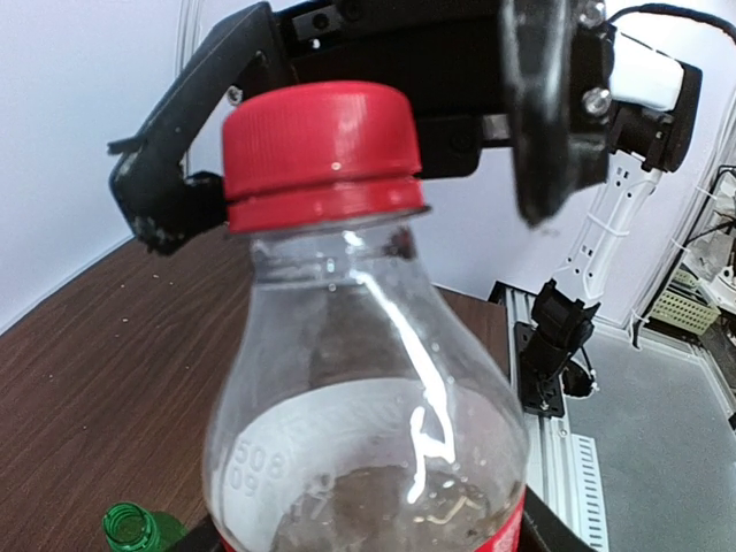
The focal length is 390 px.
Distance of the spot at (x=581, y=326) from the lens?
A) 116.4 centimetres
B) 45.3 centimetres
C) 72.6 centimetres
B) 45.3 centimetres
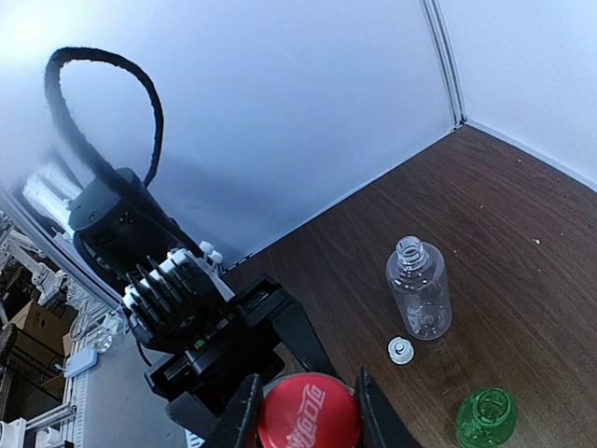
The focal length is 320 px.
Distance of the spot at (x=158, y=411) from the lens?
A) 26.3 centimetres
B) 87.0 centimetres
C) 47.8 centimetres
C) 47.8 centimetres
